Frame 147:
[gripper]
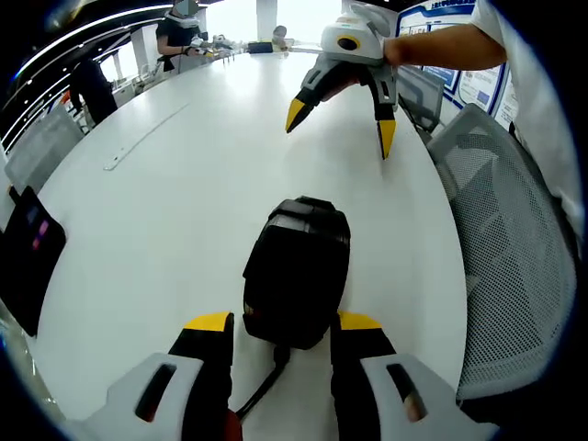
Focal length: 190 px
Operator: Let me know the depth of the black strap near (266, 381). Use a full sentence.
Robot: The camera's distance to the black strap near (266, 381) comes out to 4.0 inches.
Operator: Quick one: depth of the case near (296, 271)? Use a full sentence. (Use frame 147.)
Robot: The image puts the case near (296, 271) at a depth of 3.0 inches.
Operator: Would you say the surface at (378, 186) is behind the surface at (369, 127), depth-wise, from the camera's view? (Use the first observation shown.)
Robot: Nope.
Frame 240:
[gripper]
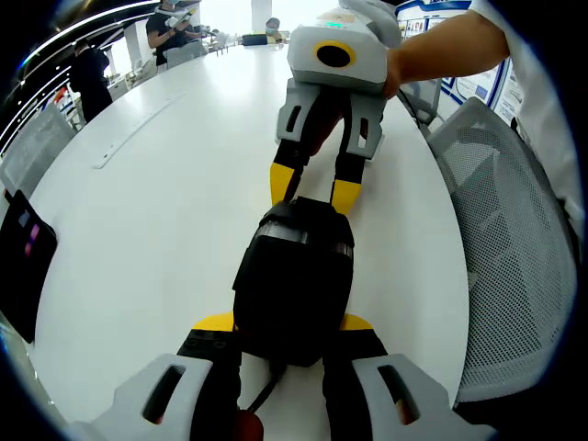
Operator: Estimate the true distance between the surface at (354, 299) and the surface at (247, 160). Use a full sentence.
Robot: Measured in 3D, the distance from the surface at (354, 299) to the surface at (247, 160) is 7.4 inches.
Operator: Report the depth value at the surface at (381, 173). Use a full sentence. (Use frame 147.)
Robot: The surface at (381, 173) lies at roughly 9.5 inches from the camera.
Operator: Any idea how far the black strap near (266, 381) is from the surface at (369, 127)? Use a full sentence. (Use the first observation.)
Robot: The black strap near (266, 381) and the surface at (369, 127) sit about 16.2 inches from each other.
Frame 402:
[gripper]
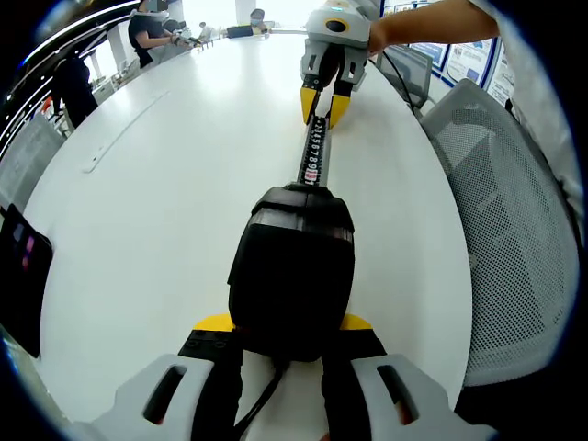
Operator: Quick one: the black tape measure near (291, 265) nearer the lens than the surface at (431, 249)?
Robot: Yep.
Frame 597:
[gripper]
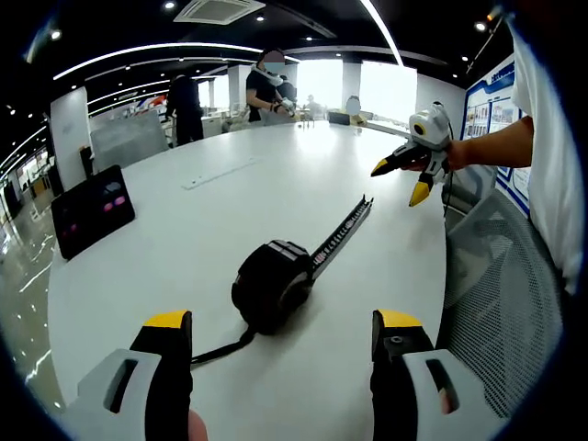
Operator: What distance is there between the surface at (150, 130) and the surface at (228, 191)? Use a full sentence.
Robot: The distance separating the surface at (150, 130) and the surface at (228, 191) is roughly 33.5 inches.
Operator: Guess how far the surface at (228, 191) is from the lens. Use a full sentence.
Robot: The range from the camera to the surface at (228, 191) is 17.3 inches.
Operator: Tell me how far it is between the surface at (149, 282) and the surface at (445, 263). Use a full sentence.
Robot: The Euclidean distance from the surface at (149, 282) to the surface at (445, 263) measures 18.7 inches.
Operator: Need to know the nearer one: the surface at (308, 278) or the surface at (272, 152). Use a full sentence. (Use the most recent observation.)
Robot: Between the surface at (308, 278) and the surface at (272, 152), the one more in the foreground is the surface at (308, 278).
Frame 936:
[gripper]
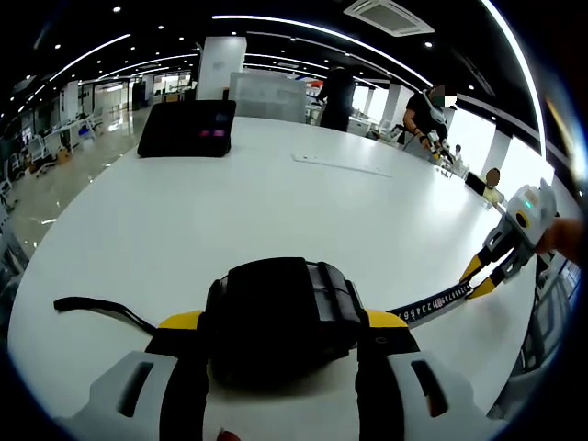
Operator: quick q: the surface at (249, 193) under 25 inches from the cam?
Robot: Yep.
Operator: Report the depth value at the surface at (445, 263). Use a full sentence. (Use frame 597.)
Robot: The depth of the surface at (445, 263) is 10.0 inches.
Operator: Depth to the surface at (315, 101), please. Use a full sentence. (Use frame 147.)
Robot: Relative to the camera, the surface at (315, 101) sits at a depth of 8.7 inches.
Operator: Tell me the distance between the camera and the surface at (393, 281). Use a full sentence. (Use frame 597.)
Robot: From the lens, the surface at (393, 281) is about 9.3 inches away.
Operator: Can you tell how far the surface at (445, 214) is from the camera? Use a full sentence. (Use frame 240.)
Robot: The distance between the lens and the surface at (445, 214) is 7.5 inches.
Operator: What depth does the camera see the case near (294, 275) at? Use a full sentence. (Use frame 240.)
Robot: The depth at the case near (294, 275) is 2.5 inches.
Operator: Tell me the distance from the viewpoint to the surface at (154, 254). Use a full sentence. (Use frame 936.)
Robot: The distance between the lens and the surface at (154, 254) is 6.5 inches.
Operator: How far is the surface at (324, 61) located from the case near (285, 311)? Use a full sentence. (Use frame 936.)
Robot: The estimated distance from the case near (285, 311) to the surface at (324, 61) is 261.1 inches.
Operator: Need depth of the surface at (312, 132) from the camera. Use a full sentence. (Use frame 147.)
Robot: The distance from the camera to the surface at (312, 132) is 11.5 inches.
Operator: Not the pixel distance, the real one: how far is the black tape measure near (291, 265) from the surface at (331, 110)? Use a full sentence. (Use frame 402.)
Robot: The real-world distance between the black tape measure near (291, 265) and the surface at (331, 110) is approximately 8.6 inches.
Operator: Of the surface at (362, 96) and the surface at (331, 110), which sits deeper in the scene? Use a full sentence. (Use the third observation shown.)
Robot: Between the surface at (362, 96) and the surface at (331, 110), the more distant from the lens is the surface at (362, 96).
